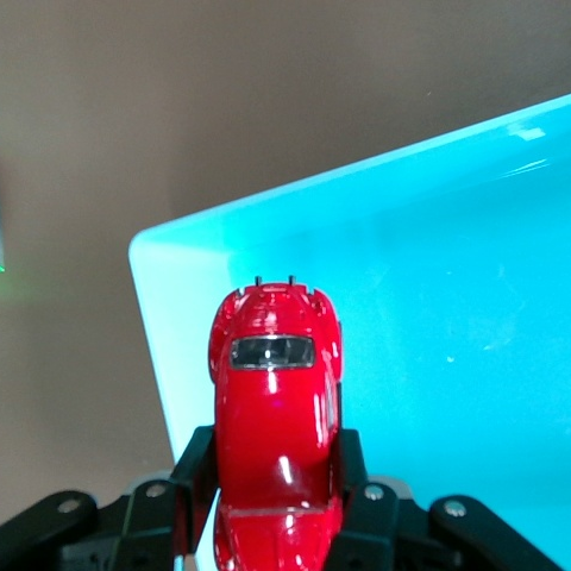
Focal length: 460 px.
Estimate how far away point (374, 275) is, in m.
0.314
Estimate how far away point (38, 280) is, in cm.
40.2
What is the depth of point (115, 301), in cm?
37.9
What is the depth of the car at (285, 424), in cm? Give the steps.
Actual size: about 3.9 cm
Endpoints: (215, 424), (339, 424)
Size in the image = 339 - 215 = 124 px
Distance = focal length * actual size / size in the image = 460 * 3.9 / 124 = 14.5 cm
